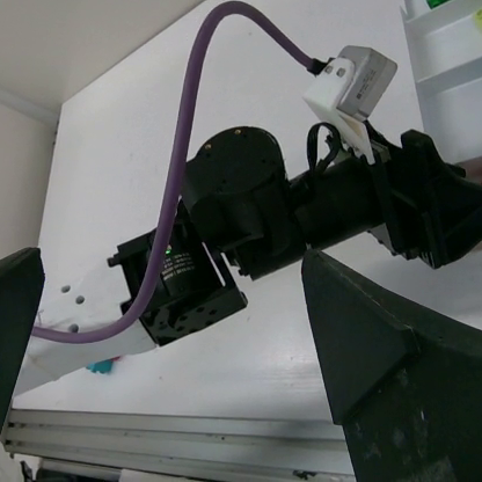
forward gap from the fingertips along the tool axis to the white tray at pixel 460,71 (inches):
11.7
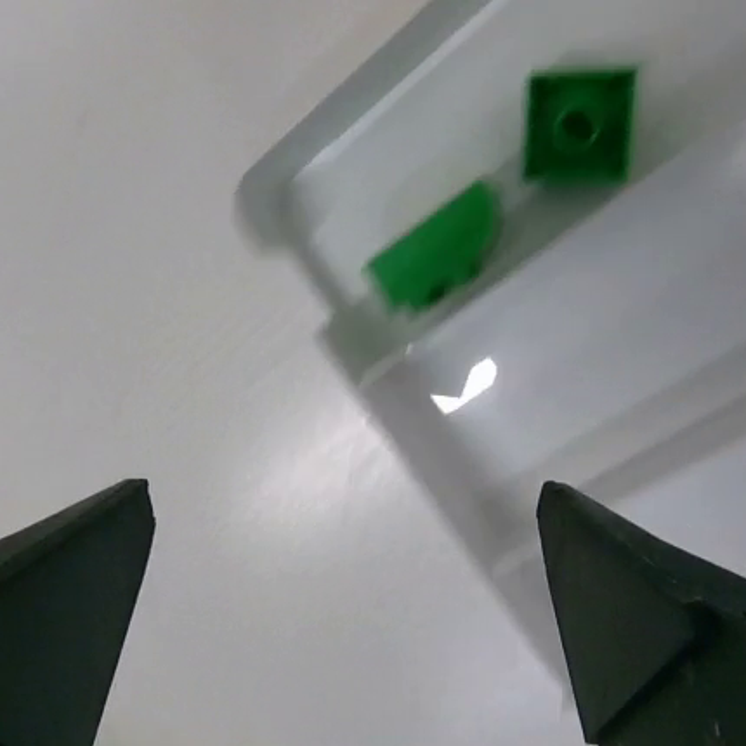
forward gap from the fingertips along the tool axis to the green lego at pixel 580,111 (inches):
4.7
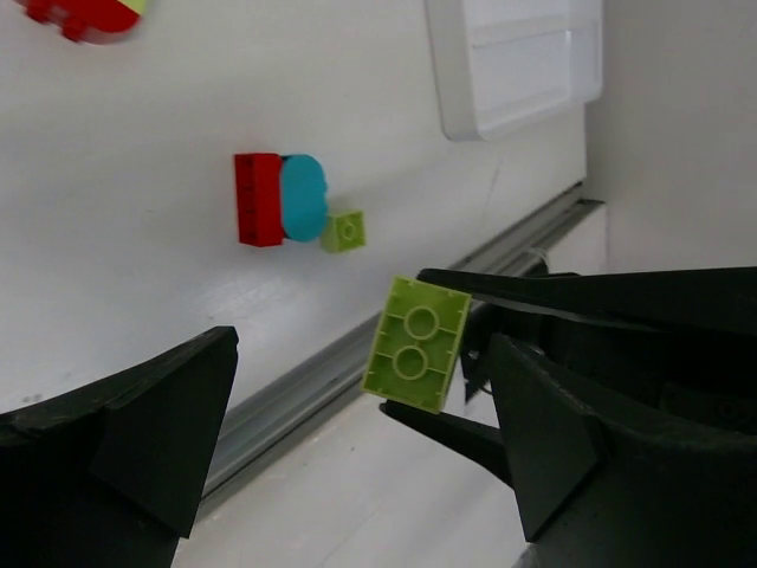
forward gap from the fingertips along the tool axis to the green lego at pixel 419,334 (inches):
0.7
